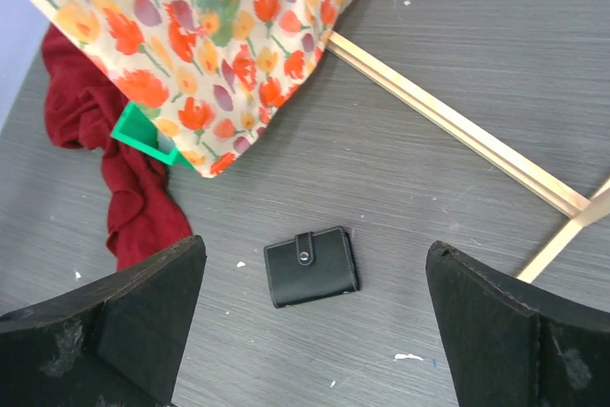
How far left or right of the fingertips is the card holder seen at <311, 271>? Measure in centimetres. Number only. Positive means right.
-0.8
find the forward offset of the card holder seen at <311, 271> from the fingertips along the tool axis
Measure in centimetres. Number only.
14.1
